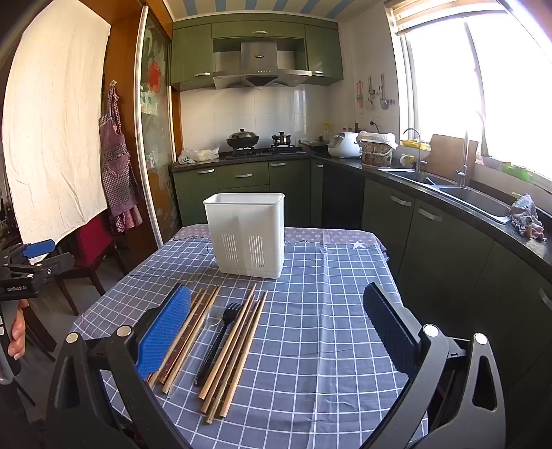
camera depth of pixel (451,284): 55 centimeters
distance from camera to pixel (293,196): 202 centimeters
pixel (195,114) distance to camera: 199 centimeters
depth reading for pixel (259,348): 27 centimeters
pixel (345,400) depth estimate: 18 centimeters
